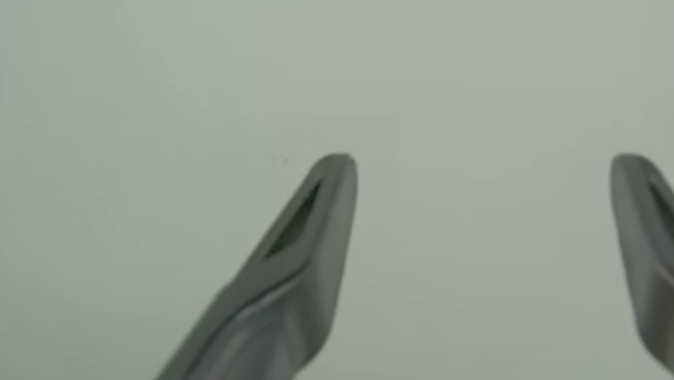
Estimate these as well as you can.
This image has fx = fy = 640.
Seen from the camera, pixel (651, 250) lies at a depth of 8 cm.
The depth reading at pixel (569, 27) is 55 cm.
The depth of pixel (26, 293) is 78 cm.
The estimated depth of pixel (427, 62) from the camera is 60 cm.
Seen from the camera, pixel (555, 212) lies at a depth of 57 cm.
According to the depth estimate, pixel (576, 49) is 55 cm from the camera.
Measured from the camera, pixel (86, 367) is 76 cm away.
